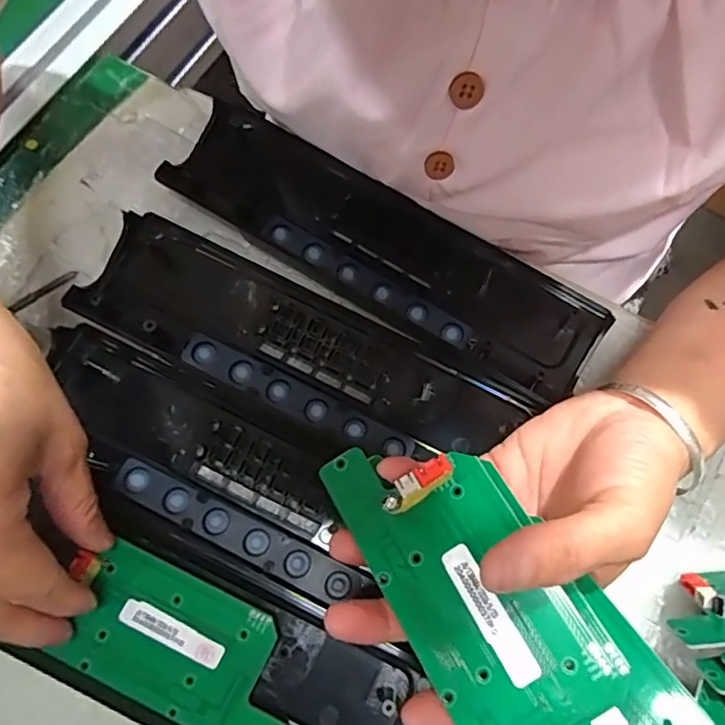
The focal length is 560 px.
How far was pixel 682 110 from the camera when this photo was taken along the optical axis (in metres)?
0.17

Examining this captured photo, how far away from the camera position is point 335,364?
29.9 cm

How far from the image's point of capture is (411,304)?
0.31 meters

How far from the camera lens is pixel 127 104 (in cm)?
36.4

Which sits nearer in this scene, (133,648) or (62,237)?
(133,648)

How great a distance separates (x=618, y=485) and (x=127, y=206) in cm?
29.9

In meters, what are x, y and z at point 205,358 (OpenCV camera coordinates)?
(-0.080, -0.001, 0.303)

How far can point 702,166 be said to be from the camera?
0.18 meters

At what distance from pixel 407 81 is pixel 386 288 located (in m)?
0.13

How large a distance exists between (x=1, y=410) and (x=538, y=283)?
24.9cm

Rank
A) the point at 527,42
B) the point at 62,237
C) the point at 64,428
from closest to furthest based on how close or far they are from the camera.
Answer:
the point at 527,42, the point at 64,428, the point at 62,237

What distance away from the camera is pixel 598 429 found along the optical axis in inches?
8.50

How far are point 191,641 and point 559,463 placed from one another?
0.18m

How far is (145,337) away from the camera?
1.002ft

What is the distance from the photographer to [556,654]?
0.18 m

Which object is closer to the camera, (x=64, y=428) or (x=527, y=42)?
(x=527, y=42)

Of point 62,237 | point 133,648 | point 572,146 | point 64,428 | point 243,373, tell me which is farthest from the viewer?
point 62,237

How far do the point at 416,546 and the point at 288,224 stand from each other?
0.20 m

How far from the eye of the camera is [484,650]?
18.5 centimetres

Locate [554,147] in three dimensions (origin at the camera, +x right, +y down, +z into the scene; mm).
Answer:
(70, -78, 202)

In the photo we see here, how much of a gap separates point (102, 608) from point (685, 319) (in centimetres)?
30.5

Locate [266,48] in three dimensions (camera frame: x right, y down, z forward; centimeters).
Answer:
(-3.4, -11.4, 21.7)

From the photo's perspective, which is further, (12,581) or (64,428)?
(64,428)
